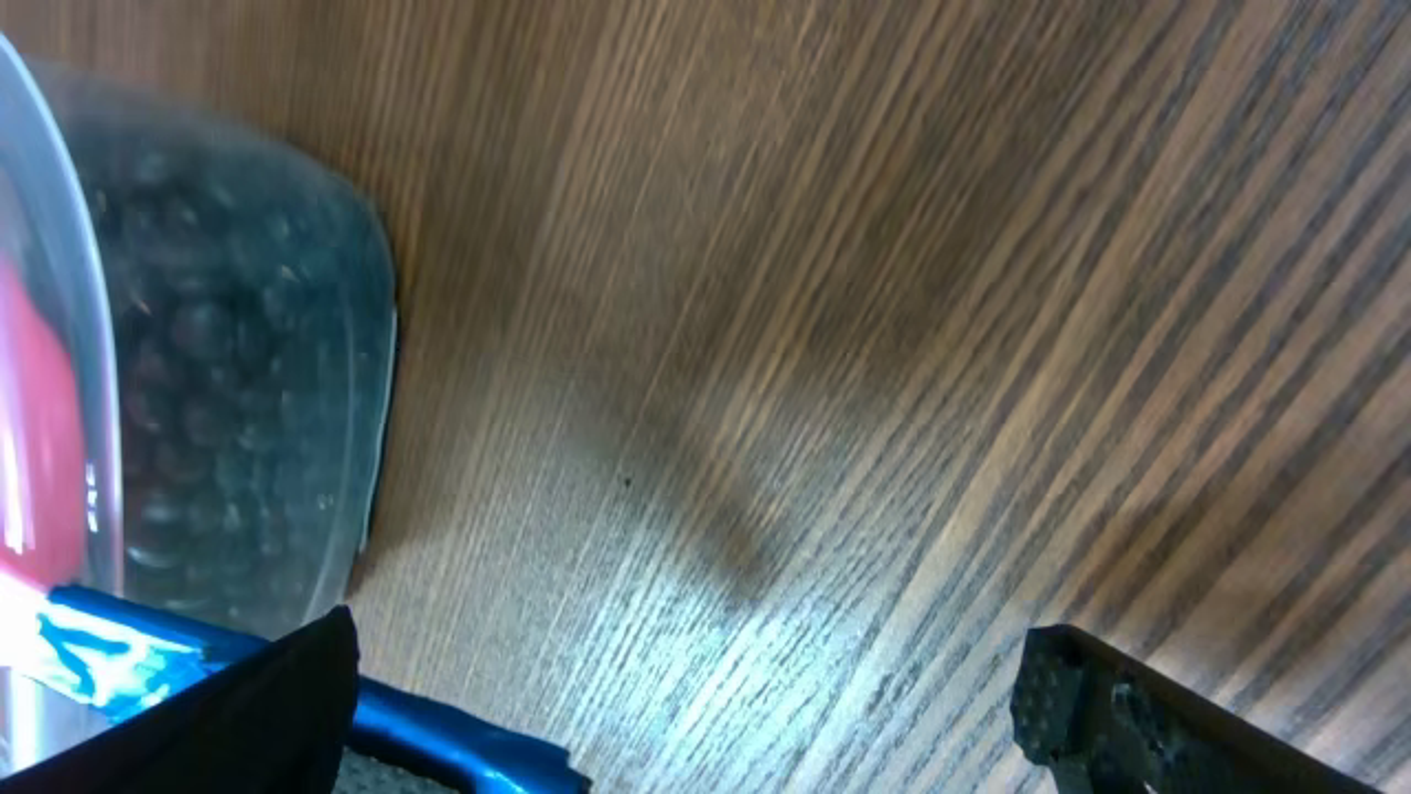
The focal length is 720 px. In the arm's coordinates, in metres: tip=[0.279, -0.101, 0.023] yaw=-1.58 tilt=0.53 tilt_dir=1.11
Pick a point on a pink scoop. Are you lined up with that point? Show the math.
Pink scoop: pixel (40, 431)
Where the gripper would land: (795, 556)
Gap right in the picture: about -0.082 m
Gap up in the picture: about 0.028 m
Picture right, in the arm's axes = (cos(yaw), sin(yaw)) = (cos(-1.58), sin(-1.58)) = (-0.009, -1.000)
Picture up, in the arm's axes = (-sin(yaw), cos(yaw)) = (1.000, -0.009)
Move = gap right * picture right + gap up * picture up = -0.082 * (-0.009, -1.000) + 0.028 * (1.000, -0.009) = (0.029, 0.082) m
New position = tip + move = (0.279, -0.101) + (0.029, 0.082) = (0.308, -0.019) m
Length of the move = sqrt(0.029^2 + 0.082^2) = 0.087 m
Lined up (within 0.02 m)? 0.087 >= 0.02, so no
